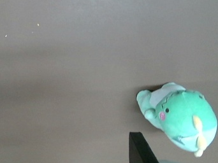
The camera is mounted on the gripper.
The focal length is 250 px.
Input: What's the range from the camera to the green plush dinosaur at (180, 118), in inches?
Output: The green plush dinosaur at (180, 118) sits about 17.3in away.
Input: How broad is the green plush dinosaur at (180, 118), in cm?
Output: roughly 10.0cm
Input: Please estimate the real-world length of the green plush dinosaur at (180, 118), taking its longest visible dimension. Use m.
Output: around 0.150m
